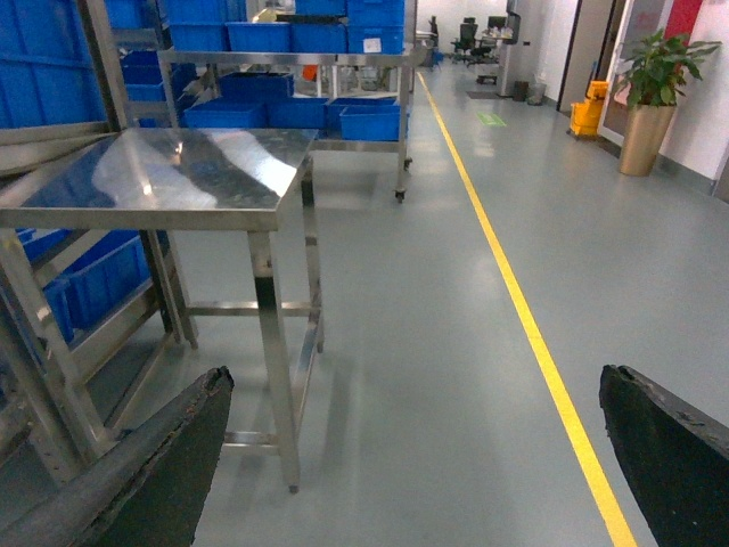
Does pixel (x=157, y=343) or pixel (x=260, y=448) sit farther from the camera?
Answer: Pixel (x=157, y=343) sits farther back.
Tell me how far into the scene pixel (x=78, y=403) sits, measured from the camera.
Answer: It's about 103.4 cm away.
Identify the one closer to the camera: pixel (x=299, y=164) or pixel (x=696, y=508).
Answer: The closer one is pixel (x=696, y=508).
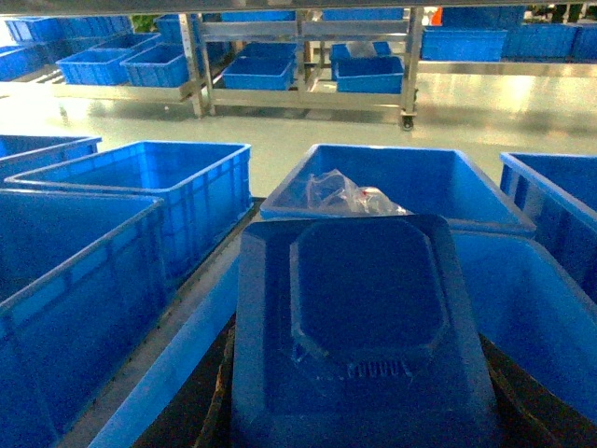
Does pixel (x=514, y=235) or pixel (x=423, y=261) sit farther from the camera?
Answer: Pixel (x=514, y=235) sits farther back.
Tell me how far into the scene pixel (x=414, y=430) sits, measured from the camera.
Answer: It's about 6.1 cm away.
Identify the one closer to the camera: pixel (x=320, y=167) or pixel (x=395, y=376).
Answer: The closer one is pixel (x=395, y=376).
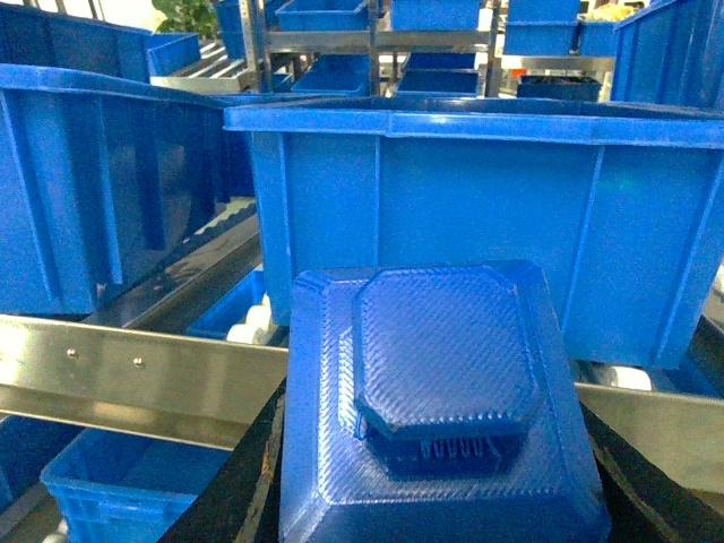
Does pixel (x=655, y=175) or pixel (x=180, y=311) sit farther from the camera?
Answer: Pixel (x=180, y=311) sits farther back.
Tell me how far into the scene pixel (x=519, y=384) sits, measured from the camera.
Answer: It's about 6.3 cm away.
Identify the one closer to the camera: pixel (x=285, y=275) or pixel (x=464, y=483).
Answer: The closer one is pixel (x=464, y=483).
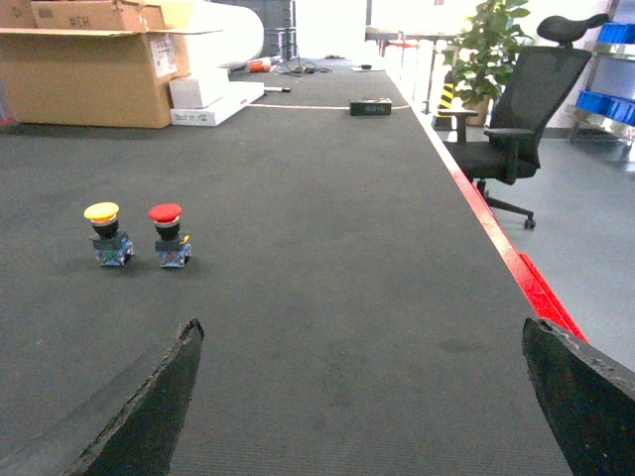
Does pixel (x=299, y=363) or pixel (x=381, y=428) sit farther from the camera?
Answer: Pixel (x=299, y=363) sits farther back.
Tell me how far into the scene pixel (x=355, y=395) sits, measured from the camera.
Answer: It's about 34.9 cm away.
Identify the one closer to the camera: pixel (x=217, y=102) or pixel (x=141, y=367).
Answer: The closer one is pixel (x=141, y=367).
